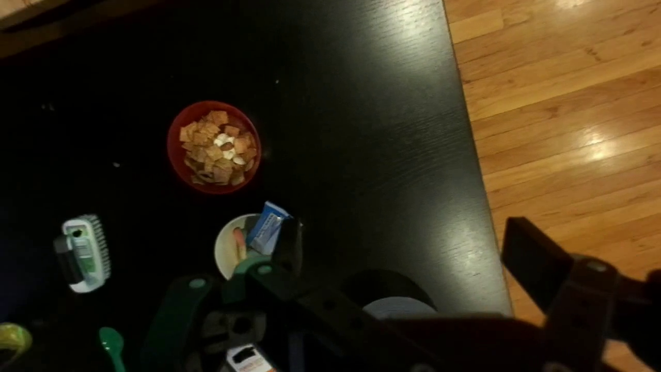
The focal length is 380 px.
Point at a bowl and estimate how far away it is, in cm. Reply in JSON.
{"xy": [191, 114], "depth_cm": 48.9}
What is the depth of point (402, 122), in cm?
52.6
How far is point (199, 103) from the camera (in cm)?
47.3
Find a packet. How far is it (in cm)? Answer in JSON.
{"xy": [262, 235], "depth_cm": 50.5}
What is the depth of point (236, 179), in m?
0.504
